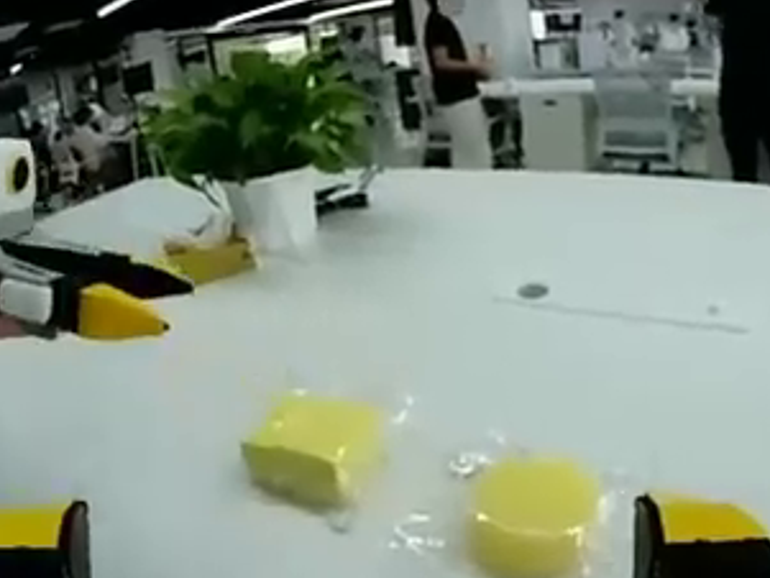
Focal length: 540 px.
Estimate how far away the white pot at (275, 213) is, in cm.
87.5
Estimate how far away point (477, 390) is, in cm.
45.0
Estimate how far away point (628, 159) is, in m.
2.836
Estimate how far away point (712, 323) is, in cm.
46.7
